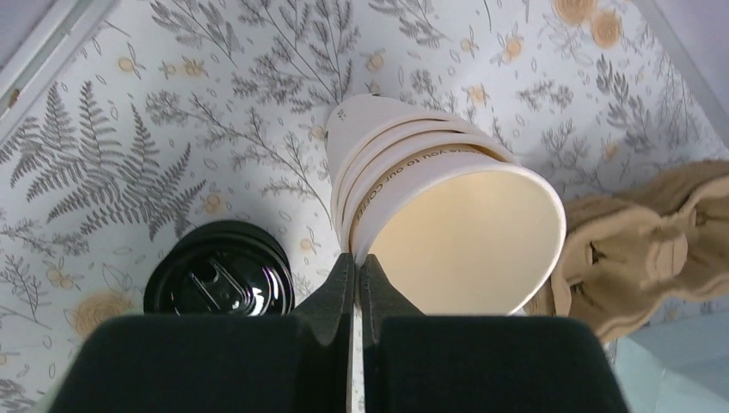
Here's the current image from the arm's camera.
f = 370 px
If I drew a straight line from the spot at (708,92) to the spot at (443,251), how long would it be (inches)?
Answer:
14.0 in
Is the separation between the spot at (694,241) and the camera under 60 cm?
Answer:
yes
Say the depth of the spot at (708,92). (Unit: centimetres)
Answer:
35.0 cm
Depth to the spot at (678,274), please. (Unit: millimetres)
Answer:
302 mm
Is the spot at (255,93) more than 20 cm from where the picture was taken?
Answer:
yes
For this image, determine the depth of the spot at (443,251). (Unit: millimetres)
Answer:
190 mm
